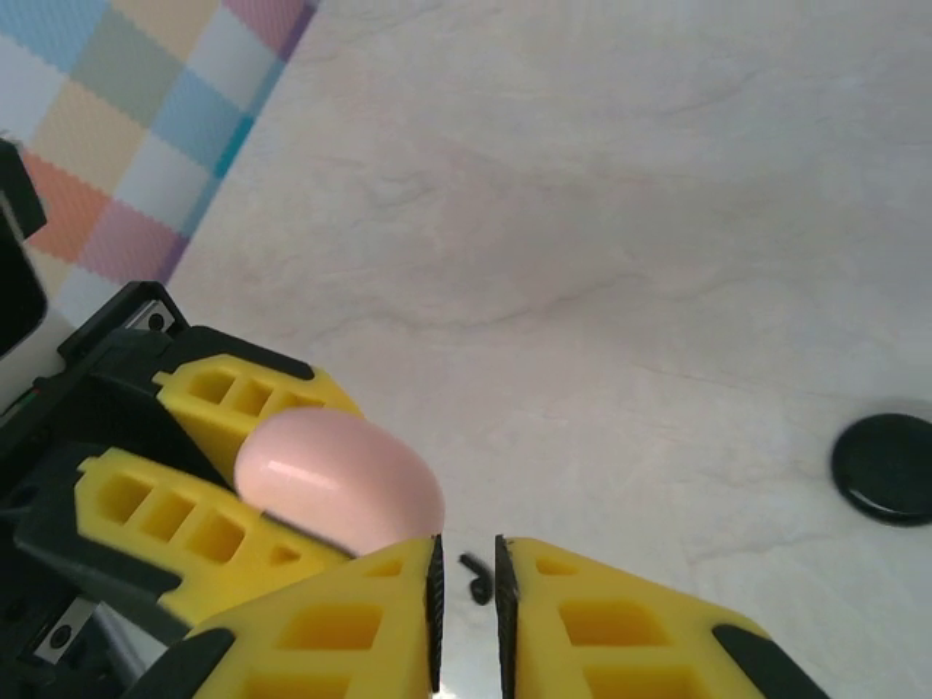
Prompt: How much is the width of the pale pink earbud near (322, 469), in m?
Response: The physical width of the pale pink earbud near (322, 469) comes out to 0.026m.

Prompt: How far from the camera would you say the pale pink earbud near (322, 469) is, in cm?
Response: The pale pink earbud near (322, 469) has a depth from the camera of 11.7cm.

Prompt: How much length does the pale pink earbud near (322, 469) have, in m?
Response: Tip to tip, the pale pink earbud near (322, 469) measures about 0.046m.

